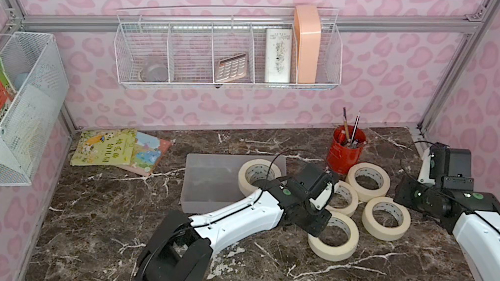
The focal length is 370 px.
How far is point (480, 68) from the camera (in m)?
1.011
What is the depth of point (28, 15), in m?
0.958
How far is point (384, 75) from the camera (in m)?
1.131
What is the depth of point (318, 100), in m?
1.192
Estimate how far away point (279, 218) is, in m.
0.668
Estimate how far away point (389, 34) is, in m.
1.027
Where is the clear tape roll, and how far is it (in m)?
(154, 68), 0.951 m
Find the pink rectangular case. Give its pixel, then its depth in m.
(307, 19), 0.831 m
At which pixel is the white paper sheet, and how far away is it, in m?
(28, 108), 0.878 m
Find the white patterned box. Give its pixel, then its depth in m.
(277, 42), 0.939 m
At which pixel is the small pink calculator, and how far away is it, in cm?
(229, 68), 96.8 cm
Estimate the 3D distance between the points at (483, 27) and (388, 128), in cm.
39.0
